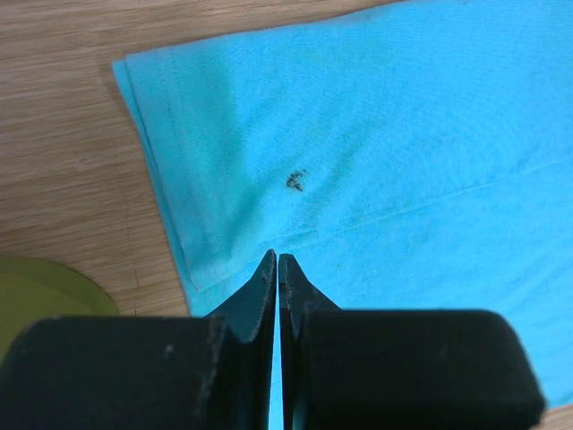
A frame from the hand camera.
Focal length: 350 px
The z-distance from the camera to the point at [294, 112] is 178 mm.
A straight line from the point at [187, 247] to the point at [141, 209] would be 31 mm long.
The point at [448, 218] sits 218 mm from the camera.
